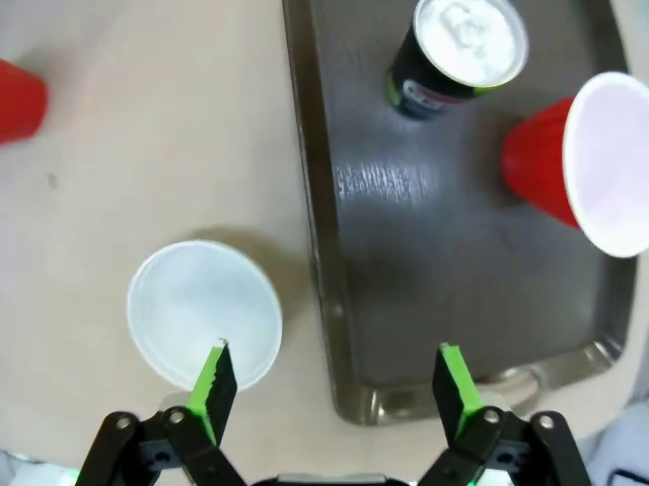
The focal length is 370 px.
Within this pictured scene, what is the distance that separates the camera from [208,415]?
0.321ft

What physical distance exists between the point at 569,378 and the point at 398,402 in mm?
165

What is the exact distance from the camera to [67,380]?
0.305 metres

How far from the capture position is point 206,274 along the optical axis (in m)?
0.271

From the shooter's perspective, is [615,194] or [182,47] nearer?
[615,194]

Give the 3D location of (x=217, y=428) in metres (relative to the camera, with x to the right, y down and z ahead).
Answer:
(-0.036, 0.058, 0.106)

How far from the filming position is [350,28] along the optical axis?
23.3 centimetres

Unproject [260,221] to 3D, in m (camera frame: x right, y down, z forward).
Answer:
(-0.052, -0.022, 0.268)

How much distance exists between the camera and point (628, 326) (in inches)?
10.26

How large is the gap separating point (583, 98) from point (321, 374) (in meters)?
0.271

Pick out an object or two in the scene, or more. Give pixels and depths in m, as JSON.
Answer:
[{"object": "bowl", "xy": [203, 310], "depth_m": 0.280}]

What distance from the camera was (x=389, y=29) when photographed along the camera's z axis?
0.762 ft

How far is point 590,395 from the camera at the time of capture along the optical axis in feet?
1.017

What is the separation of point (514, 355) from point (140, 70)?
1.304 ft

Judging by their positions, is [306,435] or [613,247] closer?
[613,247]

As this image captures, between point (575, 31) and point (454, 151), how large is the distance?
0.552 ft

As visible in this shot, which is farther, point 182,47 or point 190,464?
point 182,47

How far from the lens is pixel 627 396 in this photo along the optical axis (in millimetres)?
314
